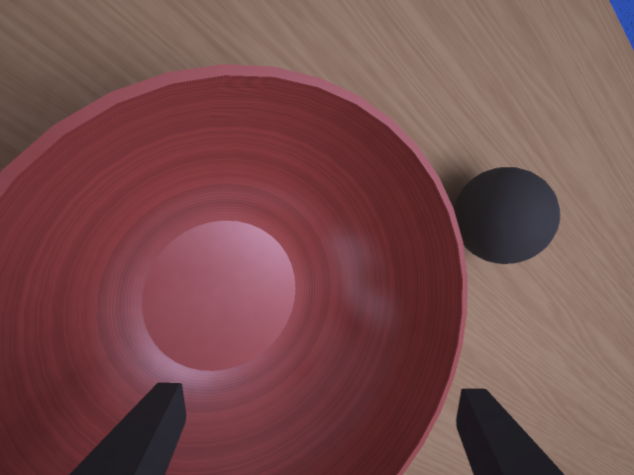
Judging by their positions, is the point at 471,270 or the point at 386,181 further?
the point at 471,270

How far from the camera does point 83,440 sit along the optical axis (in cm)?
14.9

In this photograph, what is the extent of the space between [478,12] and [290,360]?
23.2 centimetres

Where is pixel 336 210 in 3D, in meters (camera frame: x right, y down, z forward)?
(0.009, -0.013, 0.194)

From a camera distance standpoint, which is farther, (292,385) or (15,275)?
(292,385)

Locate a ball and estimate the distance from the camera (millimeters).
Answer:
(507, 215), 212 millimeters

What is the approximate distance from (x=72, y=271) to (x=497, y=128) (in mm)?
253

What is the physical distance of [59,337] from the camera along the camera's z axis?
0.485 feet

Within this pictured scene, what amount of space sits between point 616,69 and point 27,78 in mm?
387

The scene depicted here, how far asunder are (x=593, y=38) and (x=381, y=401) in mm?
303

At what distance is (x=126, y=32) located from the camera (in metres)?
0.163

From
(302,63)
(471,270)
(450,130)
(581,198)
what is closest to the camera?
(302,63)

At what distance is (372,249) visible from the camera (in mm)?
199

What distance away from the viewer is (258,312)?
0.202m

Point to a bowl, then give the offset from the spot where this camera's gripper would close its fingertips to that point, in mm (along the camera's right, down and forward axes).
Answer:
(229, 278), offset (-43, -30, 72)

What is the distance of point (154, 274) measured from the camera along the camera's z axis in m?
0.177

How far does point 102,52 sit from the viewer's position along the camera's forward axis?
160 millimetres

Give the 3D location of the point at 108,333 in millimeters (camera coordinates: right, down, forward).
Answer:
(-86, 40, 168)

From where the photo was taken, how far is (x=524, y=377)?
0.318 meters
